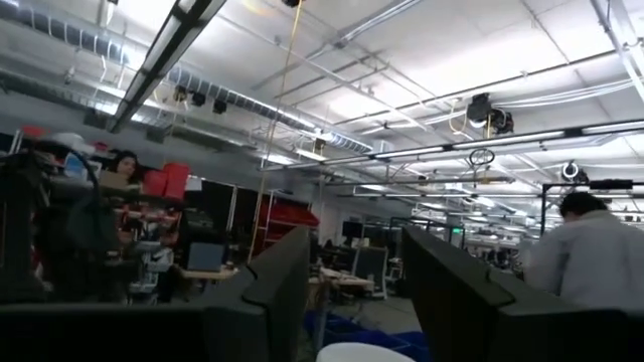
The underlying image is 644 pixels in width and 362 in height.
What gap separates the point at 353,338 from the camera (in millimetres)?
3298

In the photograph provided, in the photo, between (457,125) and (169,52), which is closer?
(169,52)

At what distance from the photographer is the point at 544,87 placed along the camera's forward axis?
3051 mm

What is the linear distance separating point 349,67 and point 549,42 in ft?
5.532

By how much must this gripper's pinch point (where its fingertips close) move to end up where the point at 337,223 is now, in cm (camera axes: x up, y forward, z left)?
(-66.3, 527.8, -21.9)

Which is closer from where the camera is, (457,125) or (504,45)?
(504,45)

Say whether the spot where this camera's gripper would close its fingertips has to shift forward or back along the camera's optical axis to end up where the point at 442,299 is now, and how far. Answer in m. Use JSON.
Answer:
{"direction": "back", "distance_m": 0.033}

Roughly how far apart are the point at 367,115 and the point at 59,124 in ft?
13.404

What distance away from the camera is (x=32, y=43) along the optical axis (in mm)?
3335

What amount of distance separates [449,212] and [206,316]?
236.73 inches

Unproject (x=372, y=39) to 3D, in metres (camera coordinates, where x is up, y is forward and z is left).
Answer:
(1.244, 2.807, -0.427)

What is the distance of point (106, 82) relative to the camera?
3864mm

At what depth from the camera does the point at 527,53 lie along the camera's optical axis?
265.9 centimetres

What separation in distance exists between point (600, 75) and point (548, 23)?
2.945 ft

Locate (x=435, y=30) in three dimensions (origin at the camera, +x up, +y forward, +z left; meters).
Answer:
(1.226, 2.594, -0.898)

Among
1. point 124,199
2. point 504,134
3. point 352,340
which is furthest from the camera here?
point 504,134

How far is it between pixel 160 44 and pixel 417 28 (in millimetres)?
2058

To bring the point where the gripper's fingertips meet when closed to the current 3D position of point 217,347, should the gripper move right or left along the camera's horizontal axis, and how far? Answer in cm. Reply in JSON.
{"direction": "left", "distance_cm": 2.3}

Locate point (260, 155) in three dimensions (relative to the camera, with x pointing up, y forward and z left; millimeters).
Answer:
(445, 5287, 1037)

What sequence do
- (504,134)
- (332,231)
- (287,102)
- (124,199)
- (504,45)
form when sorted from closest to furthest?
1. (124,199)
2. (504,45)
3. (504,134)
4. (287,102)
5. (332,231)

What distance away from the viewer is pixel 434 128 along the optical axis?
4.193m

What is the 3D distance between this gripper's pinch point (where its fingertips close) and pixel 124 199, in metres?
2.309

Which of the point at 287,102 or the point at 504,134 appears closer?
the point at 504,134

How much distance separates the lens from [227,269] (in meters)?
2.372

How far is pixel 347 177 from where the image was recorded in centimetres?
555.2

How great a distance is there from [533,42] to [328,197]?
359.0cm

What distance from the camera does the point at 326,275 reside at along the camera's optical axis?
300.9 cm
